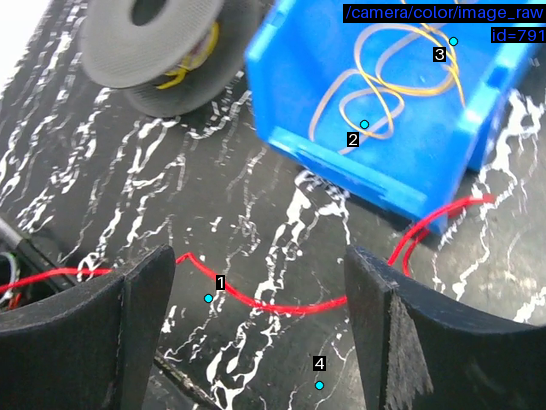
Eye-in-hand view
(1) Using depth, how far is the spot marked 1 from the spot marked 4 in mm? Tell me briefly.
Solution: It's about 123 mm.
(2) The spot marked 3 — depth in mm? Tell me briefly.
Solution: I'd estimate 300 mm.
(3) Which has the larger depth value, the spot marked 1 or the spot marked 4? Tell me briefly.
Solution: I'd go with the spot marked 1.
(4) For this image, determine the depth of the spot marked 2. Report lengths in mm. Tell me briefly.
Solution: The camera is 315 mm from the spot marked 2.
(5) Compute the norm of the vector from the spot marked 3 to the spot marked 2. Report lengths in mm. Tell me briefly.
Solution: Roughly 96 mm.
